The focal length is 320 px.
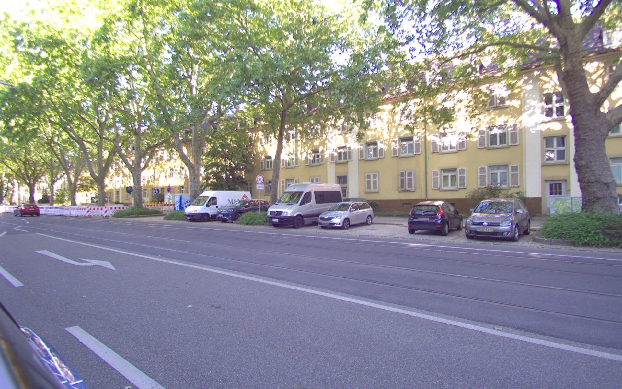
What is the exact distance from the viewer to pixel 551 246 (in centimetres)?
1075

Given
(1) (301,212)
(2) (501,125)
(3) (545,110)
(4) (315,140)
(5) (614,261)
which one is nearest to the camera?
(5) (614,261)

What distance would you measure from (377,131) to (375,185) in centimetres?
484

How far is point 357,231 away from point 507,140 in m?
15.0

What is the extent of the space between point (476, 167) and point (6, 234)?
96.2ft

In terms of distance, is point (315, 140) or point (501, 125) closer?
point (501, 125)

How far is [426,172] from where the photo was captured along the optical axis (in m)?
26.9

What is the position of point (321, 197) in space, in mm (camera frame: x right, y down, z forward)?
(977, 252, 20368)

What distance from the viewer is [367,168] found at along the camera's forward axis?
30524 millimetres

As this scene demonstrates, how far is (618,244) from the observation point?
33.0 ft

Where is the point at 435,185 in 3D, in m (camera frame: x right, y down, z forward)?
(10.63, -0.60, 26.53)

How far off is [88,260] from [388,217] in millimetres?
20599

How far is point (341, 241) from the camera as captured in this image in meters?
11.8

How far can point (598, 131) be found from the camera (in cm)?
1162

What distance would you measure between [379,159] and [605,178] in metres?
19.0

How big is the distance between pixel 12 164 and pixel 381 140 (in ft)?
242

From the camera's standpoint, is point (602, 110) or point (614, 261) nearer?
point (614, 261)

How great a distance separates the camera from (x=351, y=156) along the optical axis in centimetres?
3144

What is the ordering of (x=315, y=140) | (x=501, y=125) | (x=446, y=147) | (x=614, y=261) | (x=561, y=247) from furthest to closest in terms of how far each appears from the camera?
(x=315, y=140) → (x=446, y=147) → (x=501, y=125) → (x=561, y=247) → (x=614, y=261)

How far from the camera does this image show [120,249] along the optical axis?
400 inches

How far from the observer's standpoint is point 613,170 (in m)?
11.4

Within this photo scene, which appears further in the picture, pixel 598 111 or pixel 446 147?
pixel 446 147

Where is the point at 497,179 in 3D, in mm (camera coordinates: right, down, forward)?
(14255, -1035, 24124)
